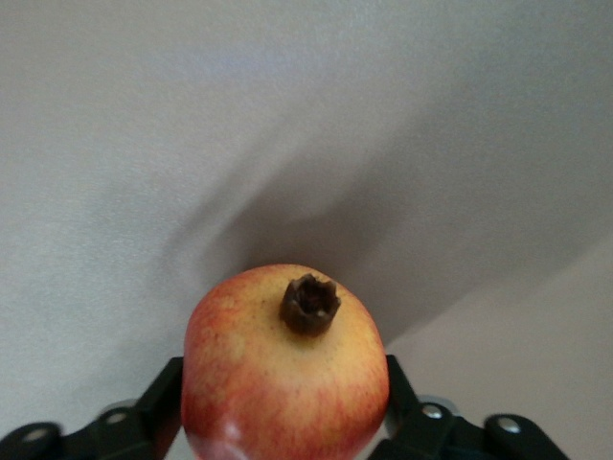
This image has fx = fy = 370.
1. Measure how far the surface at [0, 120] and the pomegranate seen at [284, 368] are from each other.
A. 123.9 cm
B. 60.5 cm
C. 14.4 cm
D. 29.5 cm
C
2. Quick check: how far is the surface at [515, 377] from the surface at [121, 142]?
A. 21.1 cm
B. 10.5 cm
A
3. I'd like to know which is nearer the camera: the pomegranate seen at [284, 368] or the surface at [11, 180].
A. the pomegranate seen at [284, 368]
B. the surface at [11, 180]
A
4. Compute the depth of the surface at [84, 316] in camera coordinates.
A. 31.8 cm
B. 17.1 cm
B
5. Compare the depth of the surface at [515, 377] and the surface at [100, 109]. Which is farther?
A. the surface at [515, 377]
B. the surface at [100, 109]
A
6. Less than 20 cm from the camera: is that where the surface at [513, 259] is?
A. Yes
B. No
A
